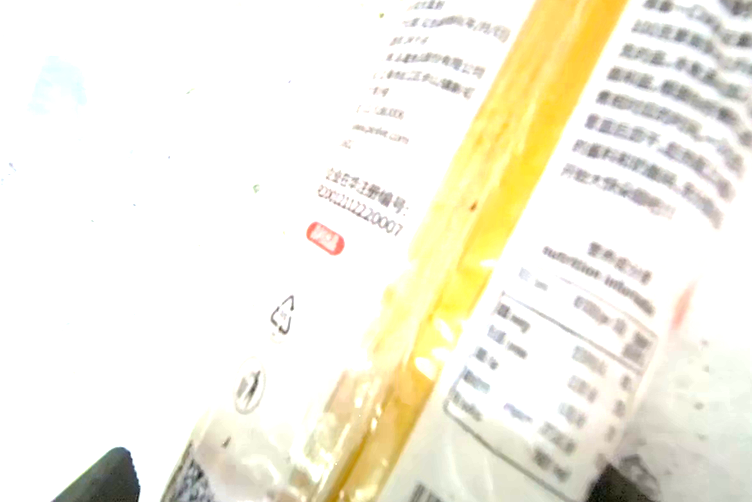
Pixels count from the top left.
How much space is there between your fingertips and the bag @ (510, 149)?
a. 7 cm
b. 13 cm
a
